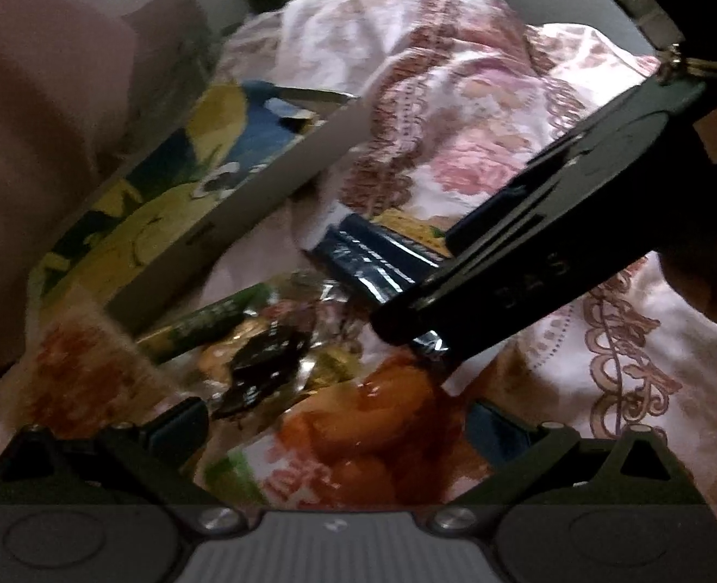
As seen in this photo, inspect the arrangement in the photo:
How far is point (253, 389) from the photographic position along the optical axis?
175mm

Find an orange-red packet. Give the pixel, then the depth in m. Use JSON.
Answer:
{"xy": [365, 426], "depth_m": 0.143}

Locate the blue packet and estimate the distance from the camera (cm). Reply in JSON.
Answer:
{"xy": [376, 258], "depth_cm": 21.7}

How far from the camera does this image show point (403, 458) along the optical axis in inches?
5.63

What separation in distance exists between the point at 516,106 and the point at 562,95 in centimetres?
8.2

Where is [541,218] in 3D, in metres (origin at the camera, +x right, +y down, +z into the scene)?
(0.047, -0.019, 0.095)

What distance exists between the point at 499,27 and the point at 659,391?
0.532m

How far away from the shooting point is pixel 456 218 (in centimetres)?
27.0

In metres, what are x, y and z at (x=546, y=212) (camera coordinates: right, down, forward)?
(0.048, -0.020, 0.094)

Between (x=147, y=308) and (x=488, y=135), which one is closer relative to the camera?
(x=147, y=308)

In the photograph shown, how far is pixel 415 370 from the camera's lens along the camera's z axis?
16.3 cm

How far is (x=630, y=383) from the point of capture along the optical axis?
0.146 m

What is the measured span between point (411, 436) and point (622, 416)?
9.6 centimetres

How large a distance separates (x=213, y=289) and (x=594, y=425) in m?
0.227

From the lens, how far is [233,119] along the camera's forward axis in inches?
17.07

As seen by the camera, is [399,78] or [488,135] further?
[399,78]

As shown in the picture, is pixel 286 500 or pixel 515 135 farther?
pixel 515 135

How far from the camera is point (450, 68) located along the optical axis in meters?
0.374

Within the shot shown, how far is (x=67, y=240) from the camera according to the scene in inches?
15.36
